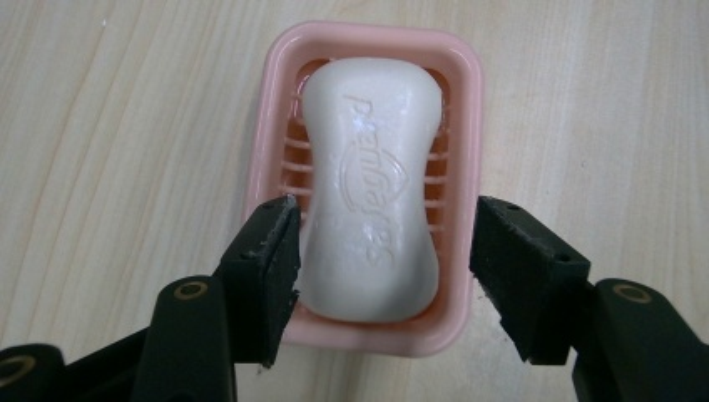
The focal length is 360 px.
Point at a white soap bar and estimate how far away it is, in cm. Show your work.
Position in the image: (368, 282)
Edge pixels: (367, 321), (372, 59)
Apparent size = sqrt((372 - 367)^2 + (321 - 59)^2) = 262 px
Physical size ≈ 8.9 cm
Depth = focal length * physical size / apparent size = 360 * 8.9 / 262 = 12.2 cm
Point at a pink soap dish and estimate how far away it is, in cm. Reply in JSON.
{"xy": [316, 42], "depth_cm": 14.5}
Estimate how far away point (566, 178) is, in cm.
16.5
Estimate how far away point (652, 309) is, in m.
0.062
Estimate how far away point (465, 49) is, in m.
0.140
